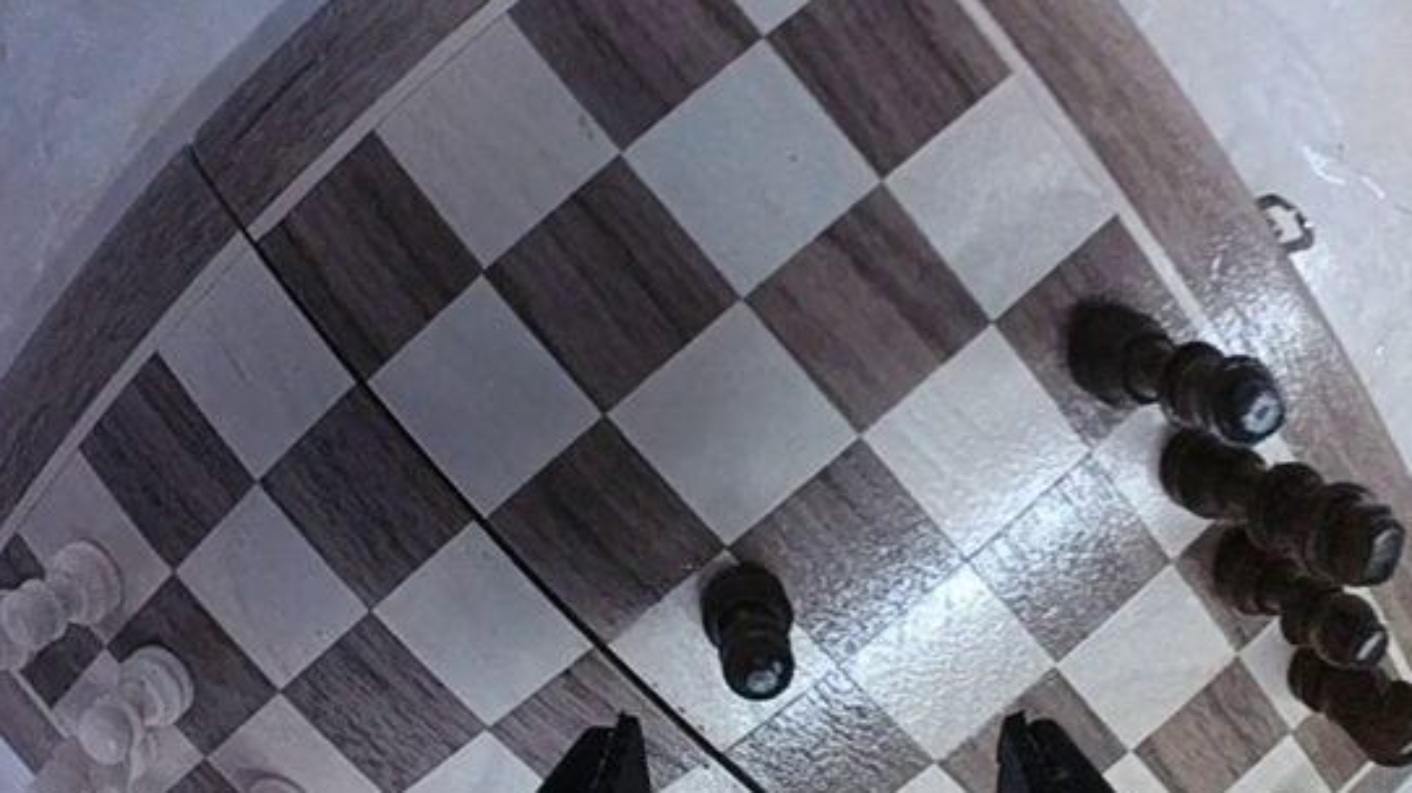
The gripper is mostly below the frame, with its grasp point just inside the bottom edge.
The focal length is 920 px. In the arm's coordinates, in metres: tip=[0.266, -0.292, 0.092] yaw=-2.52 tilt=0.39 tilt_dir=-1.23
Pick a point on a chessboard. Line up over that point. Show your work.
Chessboard: pixel (692, 275)
Going straight down, the gripper lands at: (779, 584)
Offset right in the image ≈ -0.012 m
Offset up in the image ≈ 0.053 m
Image right, in the arm's axes = (cos(yaw), sin(yaw)) = (cos(-2.52), sin(-2.52)) = (-0.813, -0.582)
Image up, in the arm's axes = (-sin(yaw), cos(yaw)) = (0.582, -0.813)
Move = offset right × image right + offset up × image up = -0.012 × (-0.813, -0.582) + 0.053 × (0.582, -0.813) = (0.041, -0.036) m
Goal = tip + move = (0.266, -0.292) + (0.041, -0.036) = (0.307, -0.328) m
Distance to move = √(0.041² + (-0.036)²) = 0.055 m
Already lined up (within 0.02 m)? 0.055 ≥ 0.02, so no
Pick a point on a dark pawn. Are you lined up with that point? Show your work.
Dark pawn: pixel (1123, 358)
Going straight down, the gripper lands at: (779, 584)
Offset right in the image ≈ 0.056 m
Offset up in the image ≈ 0.037 m
Image right, in the arm's axes = (cos(yaw), sin(yaw)) = (cos(-2.52), sin(-2.52)) = (-0.813, -0.582)
Image up, in the arm's axes = (-sin(yaw), cos(yaw)) = (0.582, -0.813)
Move = offset right × image right + offset up × image up = 0.056 × (-0.813, -0.582) + 0.037 × (0.582, -0.813) = (-0.024, -0.063) m
Goal = tip + move = (0.266, -0.292) + (-0.024, -0.063) = (0.242, -0.355) m
Distance to move = √((-0.024)² + (-0.063)²) = 0.067 m
Lined up (within 0.02 m)? 0.067 ≥ 0.02, so no
